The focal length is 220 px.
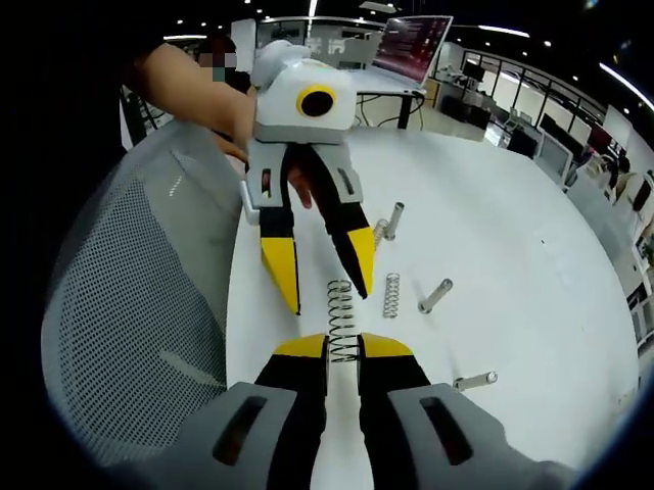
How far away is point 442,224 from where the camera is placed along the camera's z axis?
320 mm

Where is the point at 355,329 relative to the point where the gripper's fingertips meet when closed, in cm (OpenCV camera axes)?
(1.6, 2.9, 8.2)

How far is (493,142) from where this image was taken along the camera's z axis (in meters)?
3.228

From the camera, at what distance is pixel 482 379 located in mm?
125

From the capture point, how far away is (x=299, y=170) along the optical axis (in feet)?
0.616

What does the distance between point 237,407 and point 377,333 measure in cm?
18.1

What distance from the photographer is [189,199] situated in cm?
22.8

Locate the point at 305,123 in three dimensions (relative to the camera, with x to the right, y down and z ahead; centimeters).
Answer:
(-2.2, -8.3, 13.7)

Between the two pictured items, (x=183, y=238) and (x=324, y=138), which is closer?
(x=324, y=138)

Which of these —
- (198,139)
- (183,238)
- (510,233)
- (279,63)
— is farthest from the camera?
(510,233)

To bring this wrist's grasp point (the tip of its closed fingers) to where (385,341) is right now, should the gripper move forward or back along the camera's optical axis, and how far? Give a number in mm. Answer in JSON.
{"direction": "back", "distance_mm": 28}

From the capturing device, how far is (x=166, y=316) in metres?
0.153

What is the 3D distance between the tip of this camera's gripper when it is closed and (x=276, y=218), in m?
0.088

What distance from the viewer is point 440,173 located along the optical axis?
0.434m

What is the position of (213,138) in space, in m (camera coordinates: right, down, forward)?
(-0.200, -0.167, 0.285)

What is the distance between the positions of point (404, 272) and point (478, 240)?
16.3 cm

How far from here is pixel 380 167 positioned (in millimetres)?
420

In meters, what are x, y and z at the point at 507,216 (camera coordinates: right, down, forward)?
(0.368, -0.050, 0.356)

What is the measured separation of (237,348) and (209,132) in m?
0.319

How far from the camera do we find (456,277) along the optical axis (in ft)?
0.833

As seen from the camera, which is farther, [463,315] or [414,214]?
[414,214]

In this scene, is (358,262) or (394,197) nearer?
(358,262)

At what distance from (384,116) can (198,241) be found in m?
3.374

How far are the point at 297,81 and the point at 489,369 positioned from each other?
328 mm

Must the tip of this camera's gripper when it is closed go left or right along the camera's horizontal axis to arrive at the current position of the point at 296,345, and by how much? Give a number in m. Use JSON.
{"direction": "left", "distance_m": 0.022}

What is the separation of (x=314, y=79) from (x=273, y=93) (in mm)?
28

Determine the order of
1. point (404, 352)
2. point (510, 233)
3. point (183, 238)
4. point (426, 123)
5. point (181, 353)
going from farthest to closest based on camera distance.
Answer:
point (426, 123)
point (510, 233)
point (183, 238)
point (181, 353)
point (404, 352)
